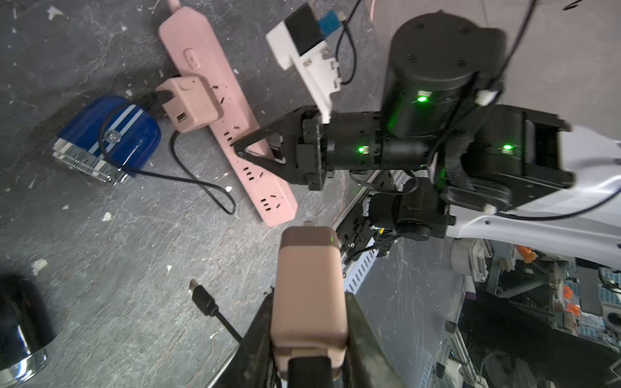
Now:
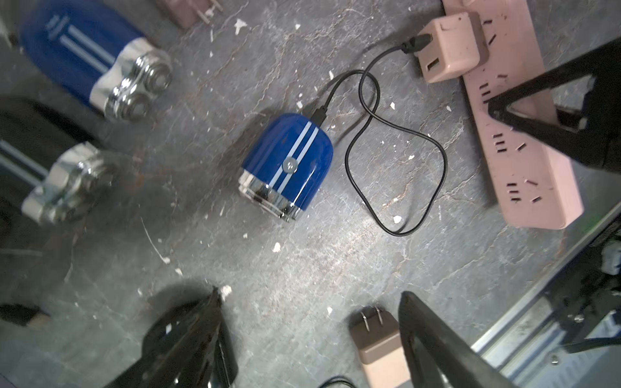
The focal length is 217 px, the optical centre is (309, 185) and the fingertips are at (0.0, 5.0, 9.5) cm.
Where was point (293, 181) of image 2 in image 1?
[117, 149]
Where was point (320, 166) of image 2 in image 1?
[147, 140]
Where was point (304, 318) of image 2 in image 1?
[142, 279]
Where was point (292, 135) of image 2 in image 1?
[115, 112]
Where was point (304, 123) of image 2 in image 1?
[128, 104]
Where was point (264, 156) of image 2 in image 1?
[84, 127]
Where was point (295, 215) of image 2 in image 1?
[122, 179]
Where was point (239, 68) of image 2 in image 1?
[54, 50]
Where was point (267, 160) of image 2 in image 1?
[87, 130]
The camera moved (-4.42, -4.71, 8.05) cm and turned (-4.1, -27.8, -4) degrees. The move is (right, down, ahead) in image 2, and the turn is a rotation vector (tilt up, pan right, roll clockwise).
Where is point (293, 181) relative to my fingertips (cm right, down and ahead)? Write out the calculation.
In image 1: (117, 149)
Lens distortion: small
With the camera's turn undone = (117, 149) rotated by (4.1, 27.8, 4) degrees = (257, 136)
Shift in y = 136 - 181 = -45 px
Pixels from centre = 136 - 185 = -49 px
Depth = (focal length * move down - pixels from centre * move ahead) / shift = (217 * (-4.71) - (-49) * 8.05) / (-45) = (-1022.07 - (-394.45)) / (-45) = -627.62 / (-45) = 13.9 cm
Right of the camera = (x - centre x) * depth / focal length = (293 - 309) * 13.9 / 217 = -1.0 cm
Down from the camera = (y - centre y) * depth / focal length = (181 - 185) * 13.9 / 217 = -0.3 cm
Offset = (right, down, depth) - fingertips = (-1.0, -0.3, 13.9) - (0.0, 5.0, 9.5) = (-1.0, -5.3, 4.4) cm
Between the fingers? no
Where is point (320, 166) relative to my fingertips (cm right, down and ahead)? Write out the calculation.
In image 1: (147, 140)
Lens distortion: small
With the camera's turn undone = (147, 140) rotated by (4.1, 27.8, 4) degrees = (277, 127)
Shift in x = 277 - 320 = -43 px
Pixels from centre = 277 - 309 = -32 px
Depth = (focal length * move right - pixels from centre * move ahead) / shift = (217 * (-4.42) - (-32) * 8.05) / (-43) = (-959.14 - (-257.6)) / (-43) = -701.54 / (-43) = 16.3 cm
Right of the camera = (x - centre x) * depth / focal length = (320 - 309) * 16.3 / 217 = 0.8 cm
Down from the camera = (y - centre y) * depth / focal length = (166 - 185) * 16.3 / 217 = -1.4 cm
Offset = (right, down, depth) - fingertips = (0.8, -1.4, 16.3) - (0.0, 5.0, 9.5) = (0.8, -6.4, 6.8) cm
Between the fingers? no
